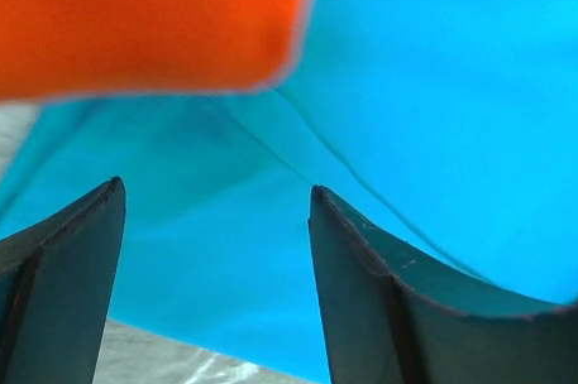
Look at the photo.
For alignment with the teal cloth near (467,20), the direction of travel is right.
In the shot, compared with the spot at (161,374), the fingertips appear higher.
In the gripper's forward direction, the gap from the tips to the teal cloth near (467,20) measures 4 in.
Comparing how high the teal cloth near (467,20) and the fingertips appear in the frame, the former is higher.
